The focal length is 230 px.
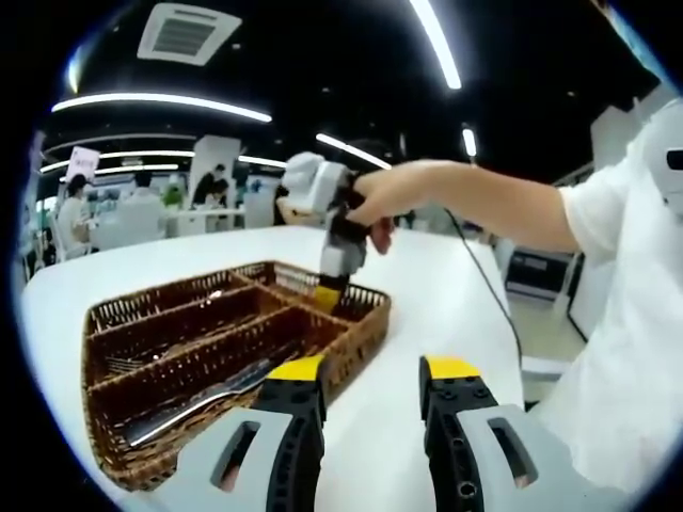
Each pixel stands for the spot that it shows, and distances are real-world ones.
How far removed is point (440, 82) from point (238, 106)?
3091 millimetres

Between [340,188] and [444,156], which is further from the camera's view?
[444,156]

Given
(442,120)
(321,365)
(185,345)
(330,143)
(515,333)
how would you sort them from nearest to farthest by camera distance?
1. (321,365)
2. (185,345)
3. (515,333)
4. (442,120)
5. (330,143)

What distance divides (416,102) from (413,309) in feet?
11.440

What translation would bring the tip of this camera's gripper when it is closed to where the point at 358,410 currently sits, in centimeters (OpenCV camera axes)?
(-0.1, 7.7, 4.0)

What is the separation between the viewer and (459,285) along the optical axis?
559mm

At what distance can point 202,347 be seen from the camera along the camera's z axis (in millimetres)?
143

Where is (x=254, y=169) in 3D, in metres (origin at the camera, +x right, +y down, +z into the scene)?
(-2.073, -1.787, 3.712)

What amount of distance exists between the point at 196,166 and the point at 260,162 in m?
1.297

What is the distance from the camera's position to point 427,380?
8.6cm

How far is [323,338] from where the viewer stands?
23.5 cm

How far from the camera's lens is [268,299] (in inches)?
10.80

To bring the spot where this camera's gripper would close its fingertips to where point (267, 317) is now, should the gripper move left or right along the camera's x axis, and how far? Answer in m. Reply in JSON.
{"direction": "left", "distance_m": 0.094}

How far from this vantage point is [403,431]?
14.3 cm

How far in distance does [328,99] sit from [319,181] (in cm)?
370.2

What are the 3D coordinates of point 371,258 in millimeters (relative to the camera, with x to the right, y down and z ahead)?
(31, -11, 748)

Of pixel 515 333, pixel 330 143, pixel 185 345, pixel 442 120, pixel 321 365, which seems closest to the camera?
pixel 321 365

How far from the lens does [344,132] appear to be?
12.372 feet

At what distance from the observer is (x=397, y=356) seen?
0.817ft

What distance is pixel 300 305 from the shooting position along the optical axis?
0.246 metres

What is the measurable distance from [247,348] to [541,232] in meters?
0.346

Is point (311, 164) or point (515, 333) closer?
point (311, 164)

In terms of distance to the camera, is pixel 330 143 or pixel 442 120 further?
pixel 330 143

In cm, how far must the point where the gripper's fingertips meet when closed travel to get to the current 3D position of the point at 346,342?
7.1

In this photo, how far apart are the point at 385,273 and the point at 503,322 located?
1.075 feet

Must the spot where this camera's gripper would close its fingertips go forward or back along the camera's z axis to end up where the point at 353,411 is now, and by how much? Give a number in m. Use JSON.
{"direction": "forward", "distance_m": 0.038}

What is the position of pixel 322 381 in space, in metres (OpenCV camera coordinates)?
(-0.018, 0.054, 0.090)
